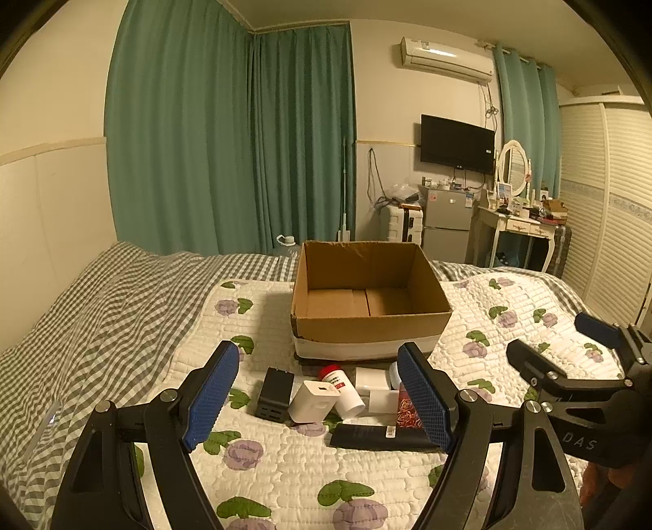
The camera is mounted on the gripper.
Query: Checking: how far is the quilted bed seen at [285, 469] from the empty cardboard box seen at [369, 294] (metres)? Return JSON.
Result: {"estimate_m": 0.361}
Query: The surface at [344, 119] vs the empty cardboard box seen at [369, 294]: is the first one nearer the camera? Return JSON.
Result: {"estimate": false}
Query: the quilted bed seen at [285, 469] further than 0.08 m from cam
Return JSON.
Result: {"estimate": true}
Query: Which is at less depth: the red-capped bottle seen at [341, 387] or the surface at [496, 133]? Return JSON.
Result: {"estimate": "red-capped bottle seen at [341, 387]"}
Query: Which one is less deep in the scene, the surface at [278, 241] or the black adapter seen at [275, 394]? Return JSON.
Result: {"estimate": "black adapter seen at [275, 394]"}
Query: At what distance from the camera does the white charger seen at [314, 402] appear (metres)? Return JSON.
Result: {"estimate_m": 0.269}
Query: how much deeper in the frame is the surface at [294, 112] than the surface at [439, 203]
(Unit: metres) Return JSON.
Result: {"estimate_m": 0.250}
